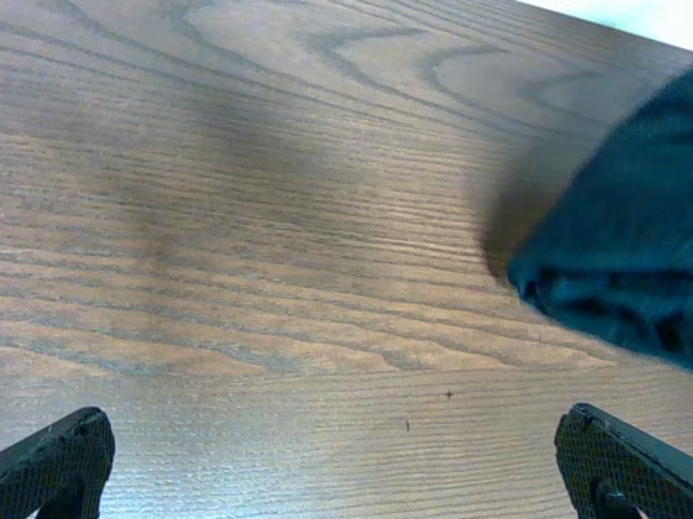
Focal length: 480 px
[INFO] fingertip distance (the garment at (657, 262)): 0.228 metres.
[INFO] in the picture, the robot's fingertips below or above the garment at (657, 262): Below.
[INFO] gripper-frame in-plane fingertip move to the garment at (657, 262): 0.167 metres right and 0.035 metres down.
